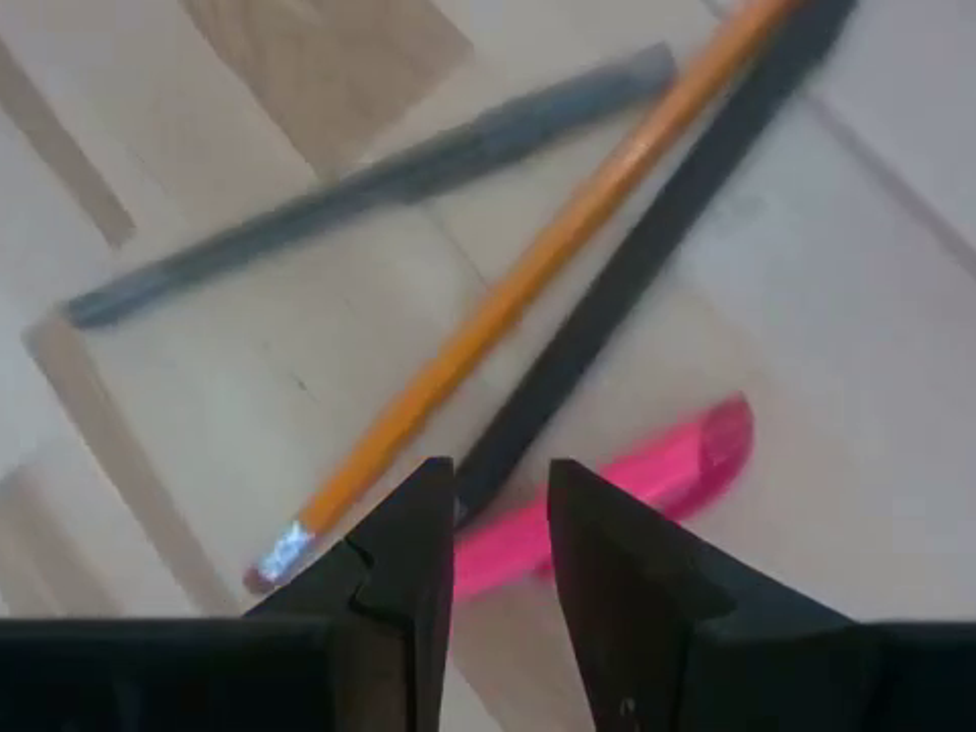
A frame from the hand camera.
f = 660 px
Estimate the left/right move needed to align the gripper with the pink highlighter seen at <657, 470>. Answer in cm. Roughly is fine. 3 cm right, roughly.
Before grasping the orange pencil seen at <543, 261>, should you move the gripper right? yes
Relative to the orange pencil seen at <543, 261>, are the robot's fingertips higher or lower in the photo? In the photo, the robot's fingertips appear lower than the orange pencil seen at <543, 261>.
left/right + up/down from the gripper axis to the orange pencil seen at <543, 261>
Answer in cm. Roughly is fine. Move the gripper 1 cm right and 3 cm up.
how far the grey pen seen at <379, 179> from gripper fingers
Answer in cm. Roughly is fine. approx 8 cm
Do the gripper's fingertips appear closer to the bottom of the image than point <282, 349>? Yes.
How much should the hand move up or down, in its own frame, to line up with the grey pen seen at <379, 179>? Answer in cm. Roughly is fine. The up/down move of the end effector in its own frame that lines it up with the grey pen seen at <379, 179> is 4 cm up.
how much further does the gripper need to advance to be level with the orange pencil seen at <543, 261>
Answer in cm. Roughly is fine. About 4 cm along the axis.
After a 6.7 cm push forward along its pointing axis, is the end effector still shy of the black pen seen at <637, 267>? no
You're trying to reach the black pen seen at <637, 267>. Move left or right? Right for the black pen seen at <637, 267>.
